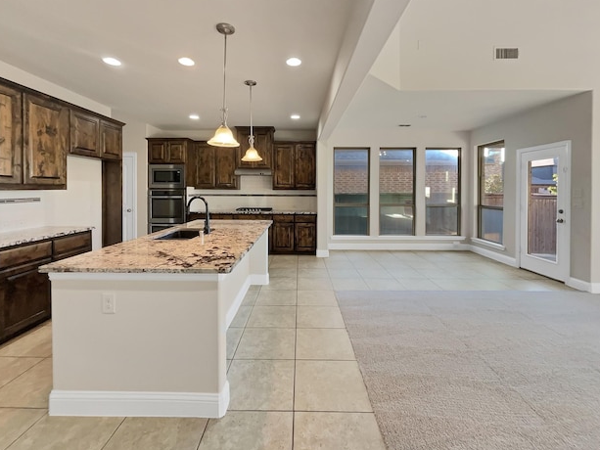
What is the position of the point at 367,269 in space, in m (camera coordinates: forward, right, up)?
(5.51, 1.13, -0.75)

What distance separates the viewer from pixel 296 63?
3491mm

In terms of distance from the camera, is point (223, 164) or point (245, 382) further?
point (223, 164)

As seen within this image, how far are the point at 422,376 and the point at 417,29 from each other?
13.6 feet

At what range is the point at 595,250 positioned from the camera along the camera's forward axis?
4.18 metres

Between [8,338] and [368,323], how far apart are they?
3.12 metres

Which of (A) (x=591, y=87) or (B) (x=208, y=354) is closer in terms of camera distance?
(B) (x=208, y=354)

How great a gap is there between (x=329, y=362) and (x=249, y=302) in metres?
1.55

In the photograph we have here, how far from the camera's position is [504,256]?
19.7 feet

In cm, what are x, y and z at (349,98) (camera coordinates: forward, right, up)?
(358, 54, 137)

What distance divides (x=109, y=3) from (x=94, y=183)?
3063 mm

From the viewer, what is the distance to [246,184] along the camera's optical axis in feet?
24.2

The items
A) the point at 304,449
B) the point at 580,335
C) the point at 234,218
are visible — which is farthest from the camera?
the point at 234,218

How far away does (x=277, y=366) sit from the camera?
93.7 inches

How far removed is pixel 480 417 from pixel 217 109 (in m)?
5.25

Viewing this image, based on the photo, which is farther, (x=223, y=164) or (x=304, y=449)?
(x=223, y=164)

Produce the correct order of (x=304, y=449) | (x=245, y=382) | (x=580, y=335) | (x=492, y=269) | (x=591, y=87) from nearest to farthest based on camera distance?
(x=304, y=449) → (x=245, y=382) → (x=580, y=335) → (x=591, y=87) → (x=492, y=269)

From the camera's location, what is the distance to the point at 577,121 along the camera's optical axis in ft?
14.2

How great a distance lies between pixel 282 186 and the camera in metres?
7.07

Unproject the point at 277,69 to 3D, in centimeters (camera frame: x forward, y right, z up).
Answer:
(370, -25, 173)

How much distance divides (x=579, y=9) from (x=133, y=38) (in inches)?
197

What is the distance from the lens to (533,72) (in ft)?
14.0

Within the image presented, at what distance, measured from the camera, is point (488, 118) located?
5.96 metres
